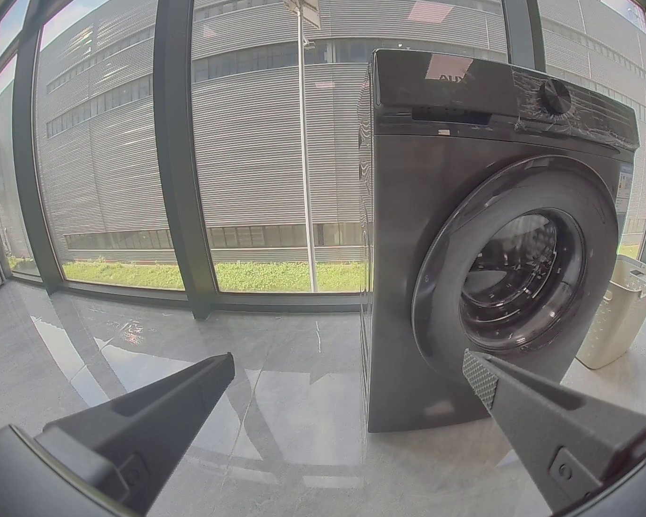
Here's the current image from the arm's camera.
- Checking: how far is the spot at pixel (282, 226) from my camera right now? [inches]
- 41.4 inches.
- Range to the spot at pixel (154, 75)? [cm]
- 68.5 centimeters.
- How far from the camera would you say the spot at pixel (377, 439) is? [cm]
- 57.0 centimeters.
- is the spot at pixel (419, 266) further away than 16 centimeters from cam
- Yes.
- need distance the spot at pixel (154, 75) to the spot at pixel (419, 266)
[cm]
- 113.0 centimeters.
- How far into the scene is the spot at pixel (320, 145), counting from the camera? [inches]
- 35.5 inches.
